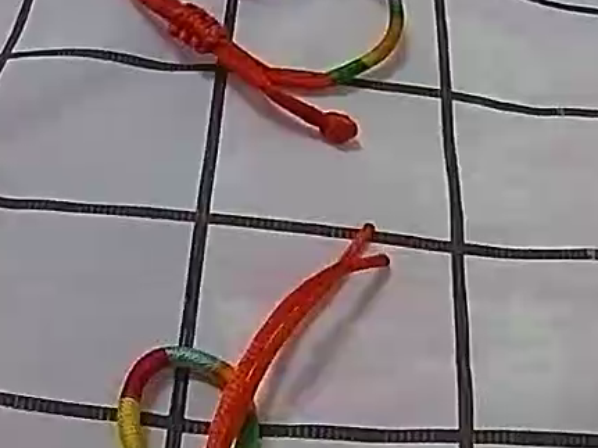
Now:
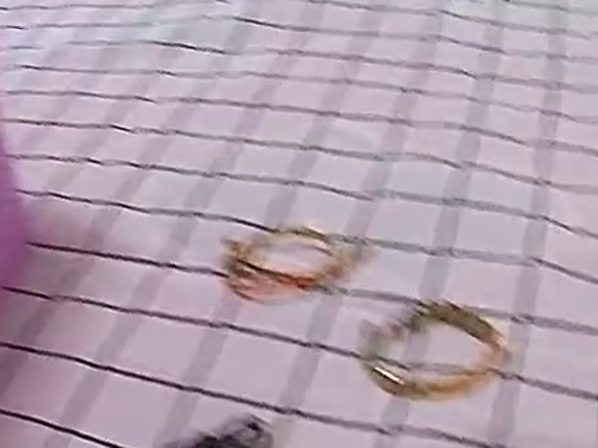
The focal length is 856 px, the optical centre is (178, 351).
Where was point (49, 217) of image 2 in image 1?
out of view
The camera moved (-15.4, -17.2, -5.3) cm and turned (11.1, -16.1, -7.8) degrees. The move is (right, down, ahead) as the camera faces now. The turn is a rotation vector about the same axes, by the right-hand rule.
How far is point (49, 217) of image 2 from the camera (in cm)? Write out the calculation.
Match in image 1: out of view, so can't triangulate
Estimated depth: about 50.5 cm
